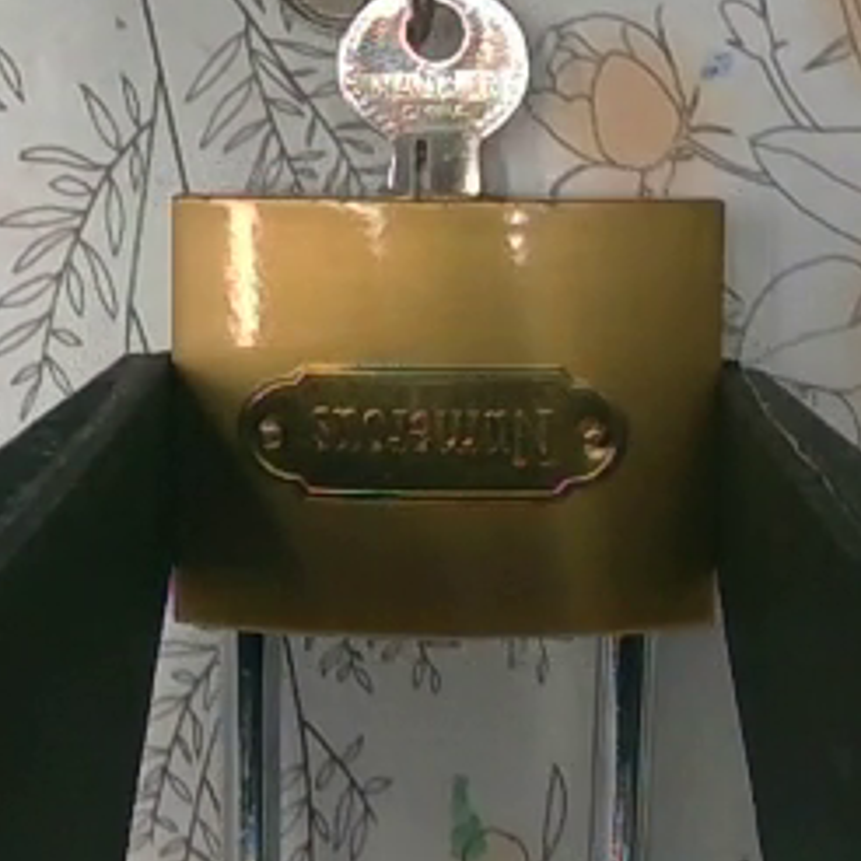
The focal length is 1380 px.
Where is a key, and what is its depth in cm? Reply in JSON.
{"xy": [439, 96], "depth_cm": 15.1}
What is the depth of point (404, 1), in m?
0.15
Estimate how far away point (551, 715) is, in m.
0.16
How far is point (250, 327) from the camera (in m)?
0.14
